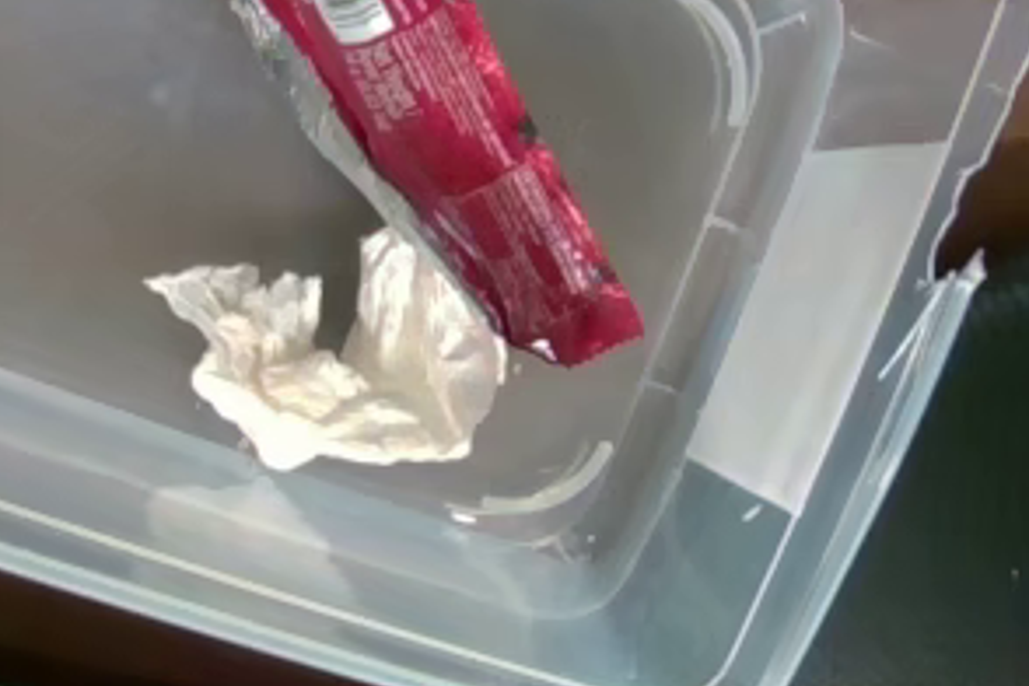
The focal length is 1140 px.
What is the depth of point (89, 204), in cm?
28.9
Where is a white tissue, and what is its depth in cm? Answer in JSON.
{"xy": [379, 407], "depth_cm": 27.2}
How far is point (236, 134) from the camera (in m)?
0.291
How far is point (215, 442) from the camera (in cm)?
30.1
